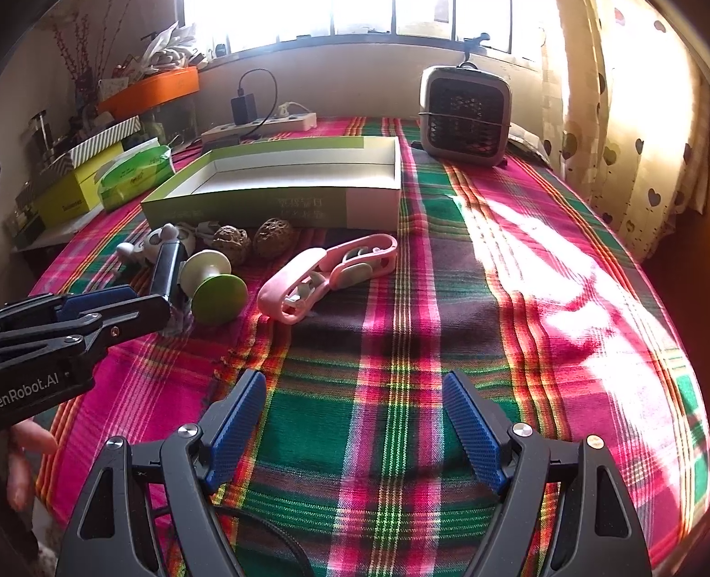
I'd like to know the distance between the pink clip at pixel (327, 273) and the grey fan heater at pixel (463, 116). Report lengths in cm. approximately 28.3 centimeters
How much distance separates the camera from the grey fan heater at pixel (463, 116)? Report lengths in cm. approximately 28.3 centimeters
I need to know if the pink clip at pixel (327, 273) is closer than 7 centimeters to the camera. nope
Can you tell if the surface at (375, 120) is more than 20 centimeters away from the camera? yep
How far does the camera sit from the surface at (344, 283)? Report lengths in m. approximately 0.159 meters
